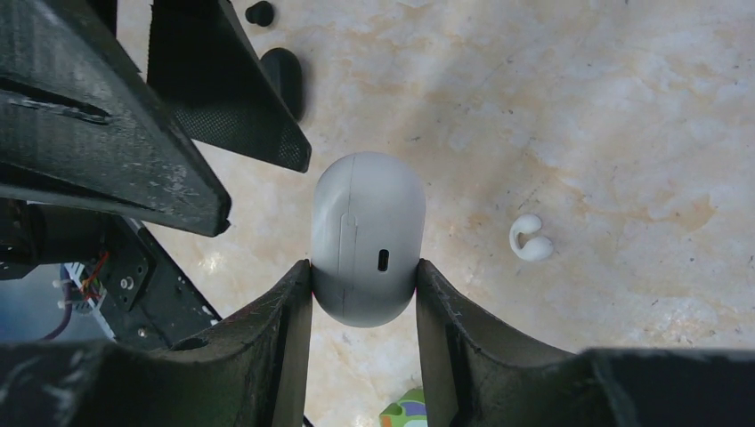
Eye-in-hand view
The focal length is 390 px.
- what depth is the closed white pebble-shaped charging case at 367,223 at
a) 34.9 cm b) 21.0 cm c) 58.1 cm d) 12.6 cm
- d
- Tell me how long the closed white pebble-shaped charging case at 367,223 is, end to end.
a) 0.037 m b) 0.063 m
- b
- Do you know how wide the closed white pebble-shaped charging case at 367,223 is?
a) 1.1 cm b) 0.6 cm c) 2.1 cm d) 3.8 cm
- d
